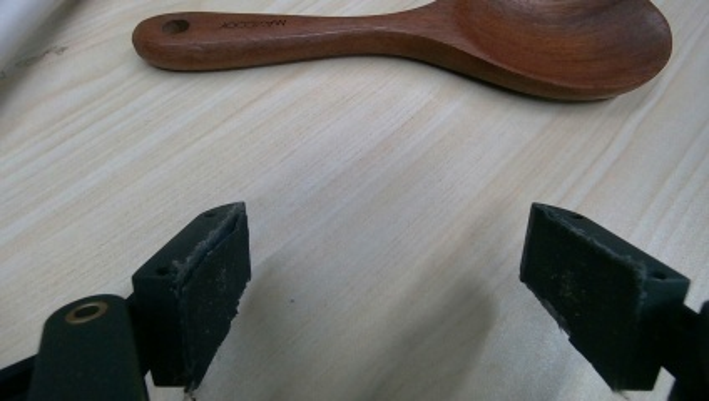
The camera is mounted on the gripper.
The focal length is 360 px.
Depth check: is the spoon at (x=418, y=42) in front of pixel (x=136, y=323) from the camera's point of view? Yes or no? no
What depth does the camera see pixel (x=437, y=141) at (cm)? 13.6 cm
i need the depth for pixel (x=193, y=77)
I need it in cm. 14.3 cm
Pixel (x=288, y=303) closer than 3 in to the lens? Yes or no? no
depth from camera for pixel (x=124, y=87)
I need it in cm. 13.9 cm
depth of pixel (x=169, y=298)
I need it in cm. 6.2 cm
